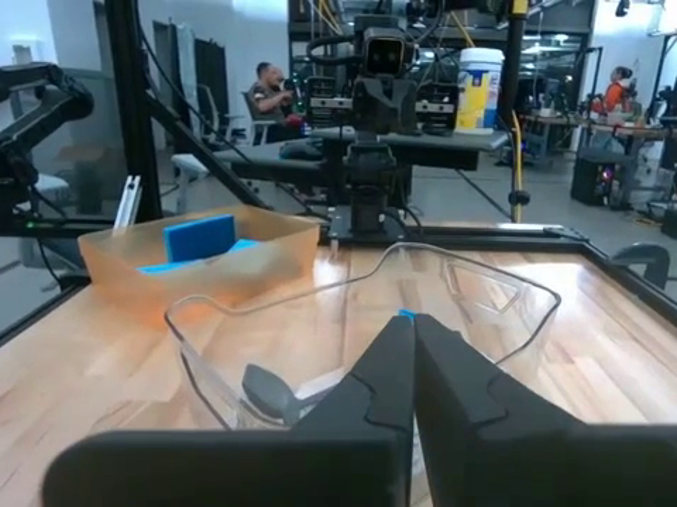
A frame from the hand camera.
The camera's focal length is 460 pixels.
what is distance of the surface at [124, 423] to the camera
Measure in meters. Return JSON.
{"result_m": 0.359}
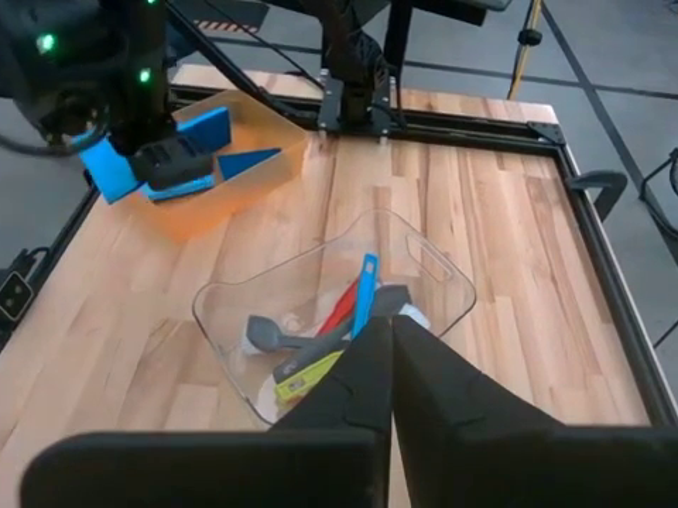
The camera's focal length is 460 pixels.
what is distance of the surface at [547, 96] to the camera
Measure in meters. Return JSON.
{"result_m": 2.672}
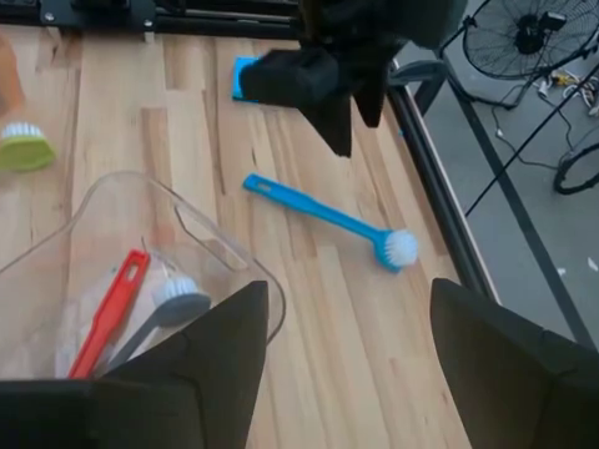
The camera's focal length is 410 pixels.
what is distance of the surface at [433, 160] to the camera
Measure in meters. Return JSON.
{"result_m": 0.493}
